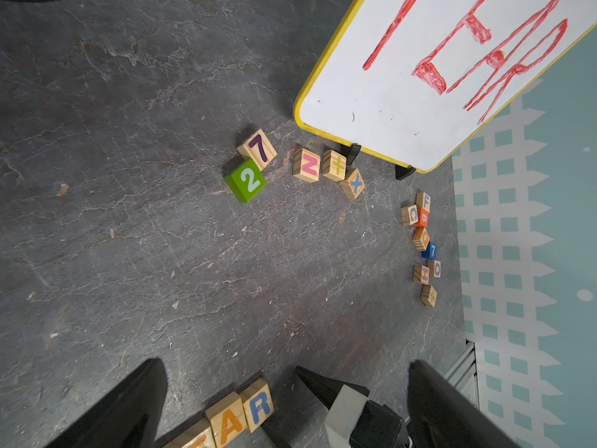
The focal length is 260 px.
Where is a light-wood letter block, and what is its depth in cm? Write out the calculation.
Location: (256, 397)
Edge pixels: (251, 384), (262, 422)
Apparent span = √((262 − 251)² + (422 − 384)²) = 40 px
Real span ≈ 3.6 cm
Distance = focal length × real span / apparent span = 260 × 3.6 / 40 = 23.4 cm
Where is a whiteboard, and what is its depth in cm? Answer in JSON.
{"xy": [422, 67], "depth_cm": 28.4}
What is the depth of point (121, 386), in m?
0.078
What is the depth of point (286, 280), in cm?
29.5
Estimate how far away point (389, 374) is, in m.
0.417
